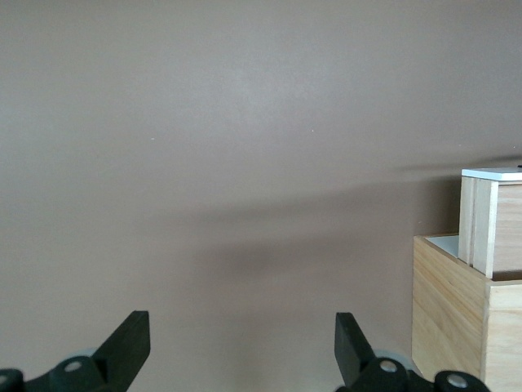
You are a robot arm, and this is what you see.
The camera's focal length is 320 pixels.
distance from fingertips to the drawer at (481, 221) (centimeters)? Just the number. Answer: 38.4
